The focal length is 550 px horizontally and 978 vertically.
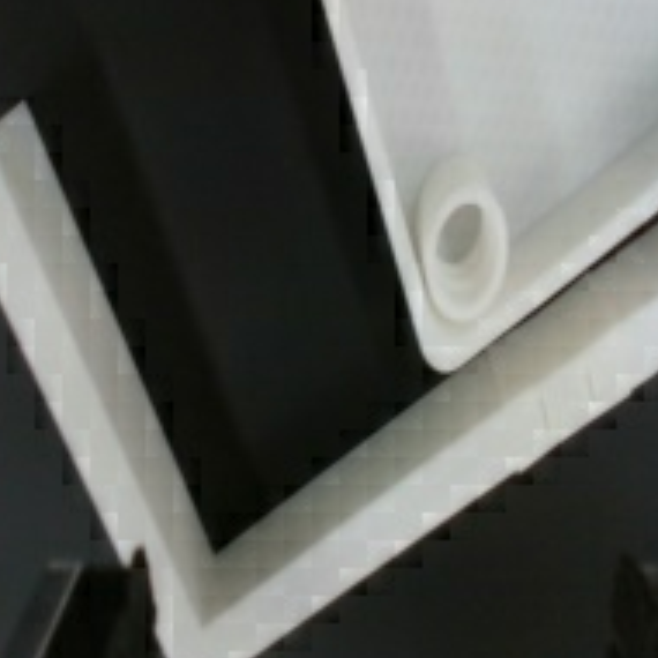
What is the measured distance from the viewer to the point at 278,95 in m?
0.230

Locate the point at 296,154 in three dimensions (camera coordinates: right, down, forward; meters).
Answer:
(-0.014, -0.043, 0.236)

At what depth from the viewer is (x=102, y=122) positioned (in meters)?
0.233

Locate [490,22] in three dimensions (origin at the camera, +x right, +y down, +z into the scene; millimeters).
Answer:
(66, -70, 221)

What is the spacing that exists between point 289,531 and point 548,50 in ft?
0.556

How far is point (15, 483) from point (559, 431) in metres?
0.260

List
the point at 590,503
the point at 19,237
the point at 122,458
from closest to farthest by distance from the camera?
the point at 19,237 → the point at 122,458 → the point at 590,503

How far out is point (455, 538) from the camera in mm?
287

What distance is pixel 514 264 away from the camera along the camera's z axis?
0.769 feet

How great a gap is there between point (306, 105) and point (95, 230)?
9.9cm

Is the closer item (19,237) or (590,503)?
(19,237)

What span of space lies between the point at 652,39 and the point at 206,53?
185mm

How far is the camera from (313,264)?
0.249 metres

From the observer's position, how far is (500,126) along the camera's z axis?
0.759 ft

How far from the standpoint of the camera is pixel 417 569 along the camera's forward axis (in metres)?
0.293

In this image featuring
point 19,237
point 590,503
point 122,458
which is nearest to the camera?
point 19,237

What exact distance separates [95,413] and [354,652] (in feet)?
0.514

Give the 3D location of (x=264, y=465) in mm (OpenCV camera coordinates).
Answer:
(-32, 39, 276)

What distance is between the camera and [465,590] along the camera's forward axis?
0.972 ft

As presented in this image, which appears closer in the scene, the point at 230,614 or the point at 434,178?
the point at 434,178

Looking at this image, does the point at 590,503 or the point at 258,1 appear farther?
the point at 590,503

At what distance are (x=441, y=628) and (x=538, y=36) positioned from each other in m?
0.182

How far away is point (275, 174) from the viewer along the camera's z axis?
0.238 meters
